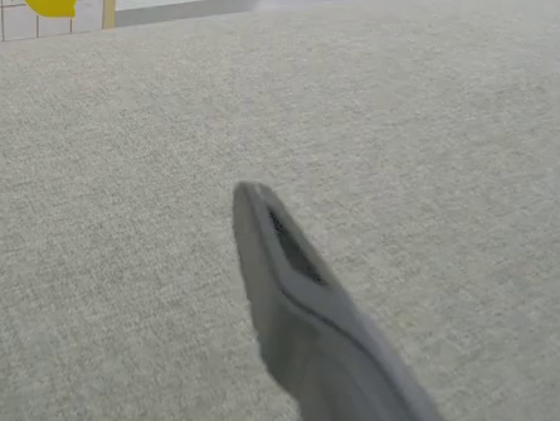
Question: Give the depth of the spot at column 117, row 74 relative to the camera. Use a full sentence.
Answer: The estimated depth of the spot at column 117, row 74 from the camera is 256 millimeters.

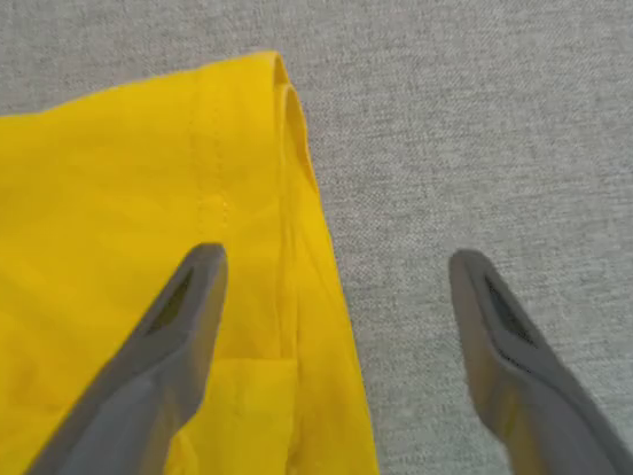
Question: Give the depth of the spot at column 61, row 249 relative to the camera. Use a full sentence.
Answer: The estimated depth of the spot at column 61, row 249 from the camera is 134 millimeters.

